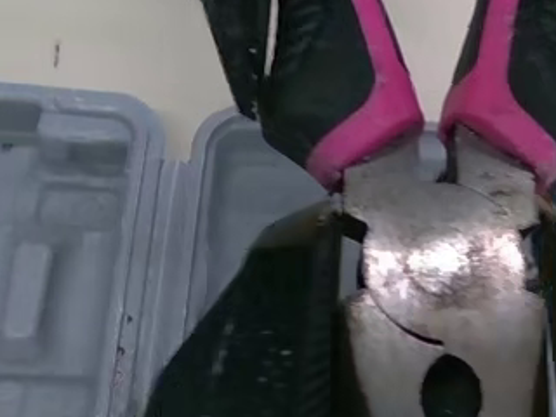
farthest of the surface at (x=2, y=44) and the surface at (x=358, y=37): surface at (x=2, y=44)
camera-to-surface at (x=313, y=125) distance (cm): 9.0
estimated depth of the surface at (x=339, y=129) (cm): 8.8
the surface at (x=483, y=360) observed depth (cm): 7.7
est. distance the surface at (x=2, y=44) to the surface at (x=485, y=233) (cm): 19.3
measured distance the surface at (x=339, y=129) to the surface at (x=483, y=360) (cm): 3.4
